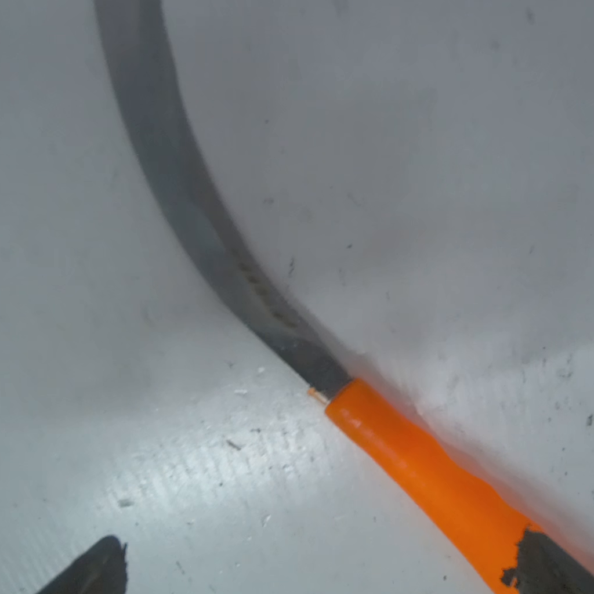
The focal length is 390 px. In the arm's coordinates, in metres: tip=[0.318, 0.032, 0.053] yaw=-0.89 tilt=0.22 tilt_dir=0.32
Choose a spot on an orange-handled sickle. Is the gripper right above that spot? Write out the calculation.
Orange-handled sickle: pixel (461, 502)
Spot straight below the gripper: (286, 465)
Offset right in the image ~ 0.052 m
Offset up in the image ~ -0.005 m
Image right, in the arm's axes = (cos(yaw), sin(yaw)) = (cos(-0.89), sin(-0.89)) = (0.629, -0.777)
Image up, in the arm's axes = (-sin(yaw), cos(yaw)) = (0.777, 0.629)
Move = offset right * image right + offset up * image up = 0.052 * (0.629, -0.777) + (-0.005) * (0.777, 0.629) = (0.029, -0.044) m
Target = tip + move = (0.318, 0.032) + (0.029, -0.044) = (0.347, -0.012) m
Distance to move = sqrt(0.029**2 + (-0.044)**2) = 0.053 m
Lined up (within 0.02 m)? 0.053 >= 0.02, so no
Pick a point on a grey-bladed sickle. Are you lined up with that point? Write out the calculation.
Grey-bladed sickle: pixel (140, 14)
Spot straight below the gripper: (286, 465)
Offset right in the image ~ -0.035 m
Offset up in the image ~ 0.114 m
Image right, in the arm's axes = (cos(yaw), sin(yaw)) = (cos(-0.89), sin(-0.89)) = (0.629, -0.777)
Image up, in the arm's axes = (-sin(yaw), cos(yaw)) = (0.777, 0.629)
Move = offset right * image right + offset up * image up = -0.035 * (0.629, -0.777) + 0.114 * (0.777, 0.629) = (0.067, 0.099) m
Target = tip + move = (0.318, 0.032) + (0.067, 0.099) = (0.385, 0.131) m
Distance to move = sqrt(0.067**2 + 0.099**2) = 0.120 m
Lined up (within 0.02 m)? 0.120 >= 0.02, so no
